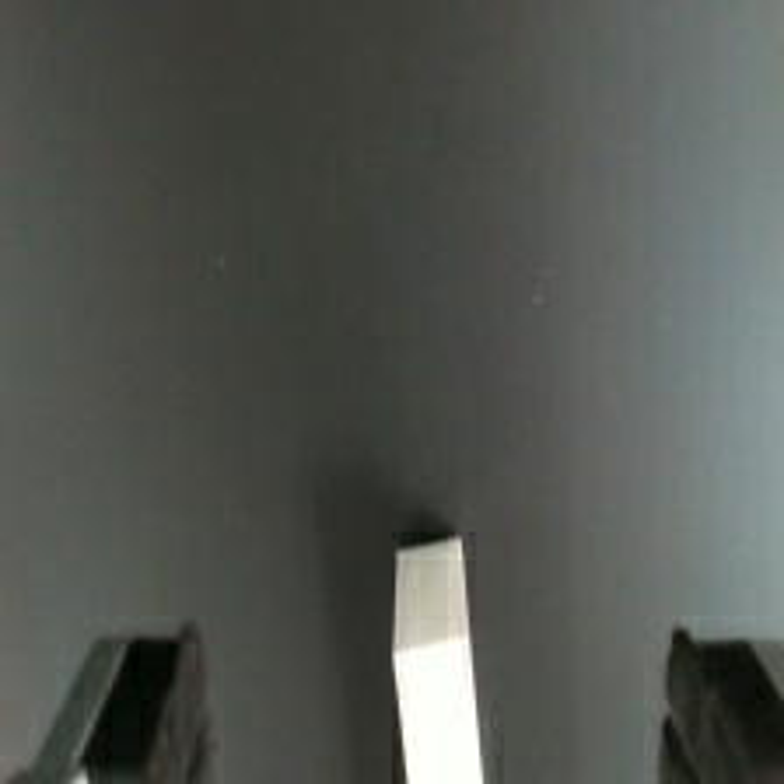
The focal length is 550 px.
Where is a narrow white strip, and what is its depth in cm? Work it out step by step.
Pixel: (428, 666)
Opposite edges: (393, 665), (470, 659)
Apparent size = sqrt((470 - 393)**2 + (665 - 659)**2) = 77 px
Actual size ~ 2.1 cm
Distance from the camera = focal length * actual size / apparent size = 550 * 2.1 / 77 = 15.0 cm
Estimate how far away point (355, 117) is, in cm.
15.2
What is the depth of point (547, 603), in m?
0.180
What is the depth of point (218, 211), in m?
0.159
